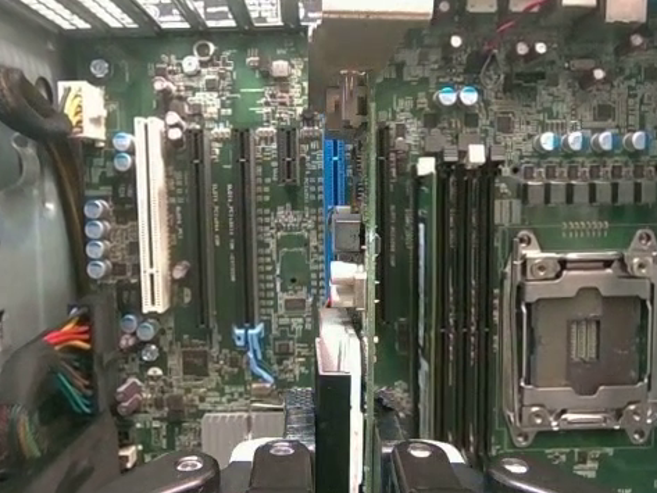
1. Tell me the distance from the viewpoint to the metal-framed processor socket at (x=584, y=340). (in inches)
It's roughly 10 in from the lens.
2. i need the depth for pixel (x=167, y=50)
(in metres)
0.24 m from the camera.
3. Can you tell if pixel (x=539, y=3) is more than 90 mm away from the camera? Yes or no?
yes
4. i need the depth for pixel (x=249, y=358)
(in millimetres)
The camera is 256 mm from pixel (x=249, y=358).
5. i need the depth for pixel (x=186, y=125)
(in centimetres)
The camera is 25 cm from pixel (x=186, y=125).
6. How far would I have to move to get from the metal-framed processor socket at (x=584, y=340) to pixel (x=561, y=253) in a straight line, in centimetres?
They're about 4 cm apart.
